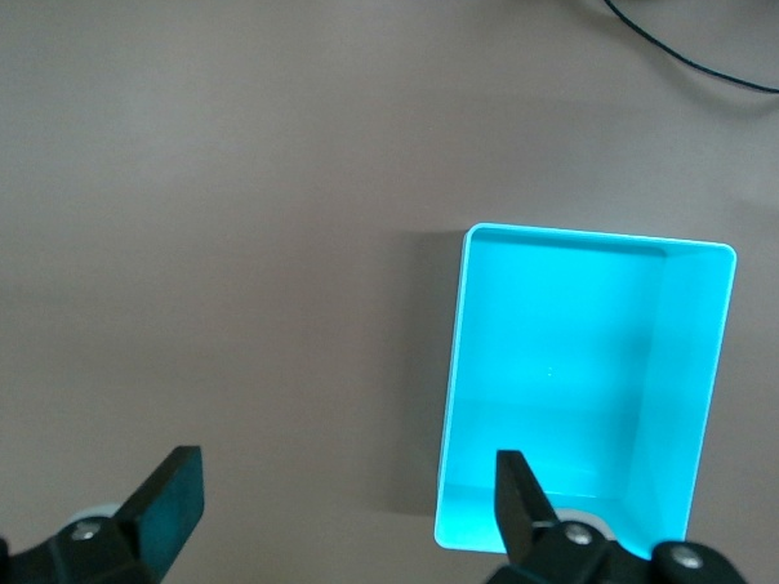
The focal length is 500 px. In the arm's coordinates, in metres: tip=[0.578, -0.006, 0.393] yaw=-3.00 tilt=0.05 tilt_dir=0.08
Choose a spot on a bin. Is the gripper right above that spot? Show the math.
Bin: at (693, 391)
Going straight down, the gripper lands at: (390, 290)
Offset right in the image ≈ 0.295 m
Offset up in the image ≈ -0.089 m
Image right, in the arm's axes = (cos(yaw), sin(yaw)) = (cos(-3.00), sin(-3.00)) = (-0.990, -0.141)
Image up, in the arm's axes = (-sin(yaw), cos(yaw)) = (0.141, -0.990)
Move = offset right × image right + offset up × image up = 0.295 × (-0.990, -0.141) + (-0.089) × (0.141, -0.990) = (-0.305, 0.047) m
Target = tip + move = (0.578, -0.006) + (-0.305, 0.047) = (0.273, 0.041) m
Length of the move = √((-0.305)² + 0.047²) = 0.309 m
Lined up (within 0.02 m)? 0.309 ≥ 0.02, so no
